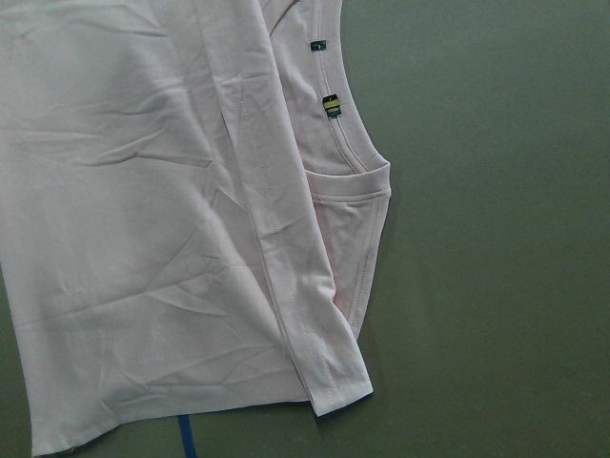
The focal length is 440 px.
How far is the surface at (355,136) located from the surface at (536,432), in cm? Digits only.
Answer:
25.2
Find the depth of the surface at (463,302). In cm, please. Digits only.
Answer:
32.5
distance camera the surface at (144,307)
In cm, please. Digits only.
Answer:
37.2
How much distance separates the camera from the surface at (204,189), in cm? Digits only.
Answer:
36.5
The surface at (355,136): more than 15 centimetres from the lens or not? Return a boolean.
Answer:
True
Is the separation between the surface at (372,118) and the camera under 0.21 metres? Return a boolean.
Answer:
False
